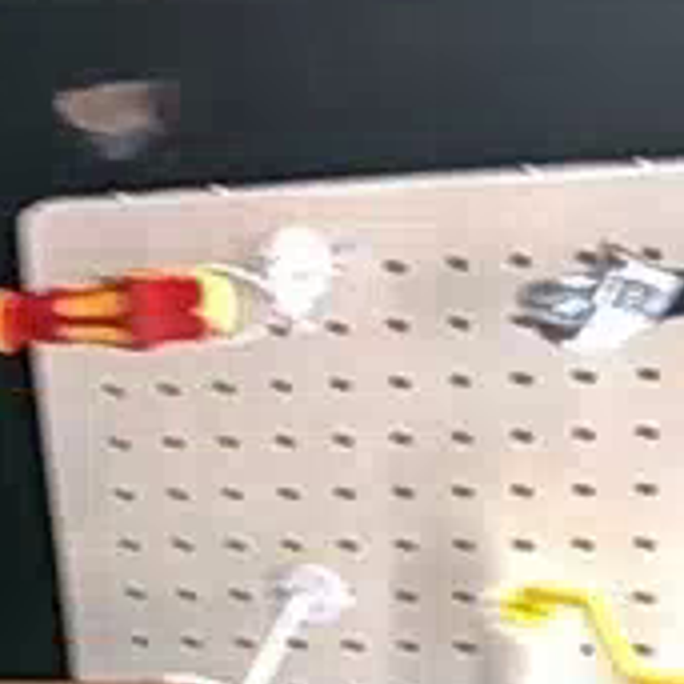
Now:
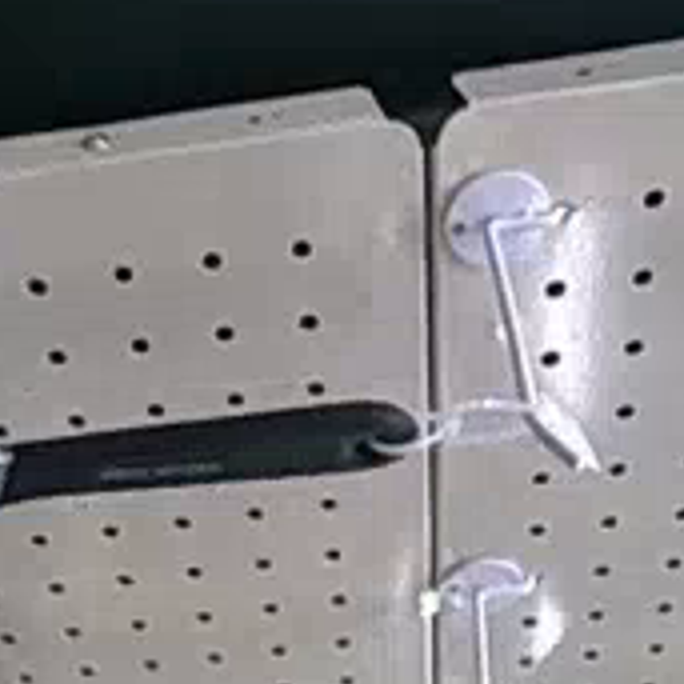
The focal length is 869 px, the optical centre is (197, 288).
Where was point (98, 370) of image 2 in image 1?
hidden
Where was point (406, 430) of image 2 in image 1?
out of view
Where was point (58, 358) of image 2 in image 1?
hidden
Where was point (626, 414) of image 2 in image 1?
out of view
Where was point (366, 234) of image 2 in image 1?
out of view
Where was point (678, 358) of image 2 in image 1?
out of view
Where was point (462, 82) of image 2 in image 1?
out of view
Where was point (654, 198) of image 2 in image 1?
out of view
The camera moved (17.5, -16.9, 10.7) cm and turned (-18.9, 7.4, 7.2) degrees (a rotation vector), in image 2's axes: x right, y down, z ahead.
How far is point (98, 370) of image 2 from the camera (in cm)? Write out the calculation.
Same point in image 1: hidden, so can't triangulate
Estimated depth ≈ 31.3 cm
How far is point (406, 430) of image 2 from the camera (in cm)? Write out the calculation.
Same point in image 1: out of view, so can't triangulate
Estimated depth ≈ 21.1 cm
